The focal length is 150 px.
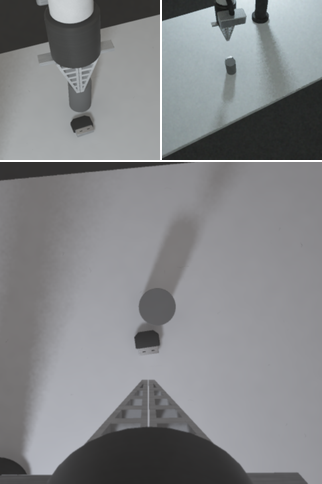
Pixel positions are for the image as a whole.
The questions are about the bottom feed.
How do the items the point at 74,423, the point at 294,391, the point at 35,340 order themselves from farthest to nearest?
the point at 294,391 → the point at 74,423 → the point at 35,340

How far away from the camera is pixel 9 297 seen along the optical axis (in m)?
0.193

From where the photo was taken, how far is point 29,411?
8.36 inches

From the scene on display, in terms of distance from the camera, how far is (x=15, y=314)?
0.196m

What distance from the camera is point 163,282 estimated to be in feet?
0.732

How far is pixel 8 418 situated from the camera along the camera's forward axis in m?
0.209

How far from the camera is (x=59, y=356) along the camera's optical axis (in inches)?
8.32

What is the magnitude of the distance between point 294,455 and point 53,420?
0.401 meters

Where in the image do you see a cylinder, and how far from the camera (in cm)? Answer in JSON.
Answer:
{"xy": [157, 307], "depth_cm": 16.5}

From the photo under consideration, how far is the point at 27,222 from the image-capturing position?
0.188 m

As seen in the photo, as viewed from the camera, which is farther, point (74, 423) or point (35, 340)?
point (74, 423)

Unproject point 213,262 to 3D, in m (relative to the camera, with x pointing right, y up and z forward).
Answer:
(0.072, 0.088, 0.231)

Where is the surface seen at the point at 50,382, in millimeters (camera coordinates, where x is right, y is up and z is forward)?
(-165, -88, 213)

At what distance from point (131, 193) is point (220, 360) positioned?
27.1 centimetres

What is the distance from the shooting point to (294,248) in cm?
24.7

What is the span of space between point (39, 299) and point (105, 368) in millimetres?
133

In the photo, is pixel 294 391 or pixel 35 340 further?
pixel 294 391

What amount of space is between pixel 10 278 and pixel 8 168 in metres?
1.174

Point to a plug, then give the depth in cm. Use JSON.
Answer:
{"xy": [147, 342], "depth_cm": 21.8}
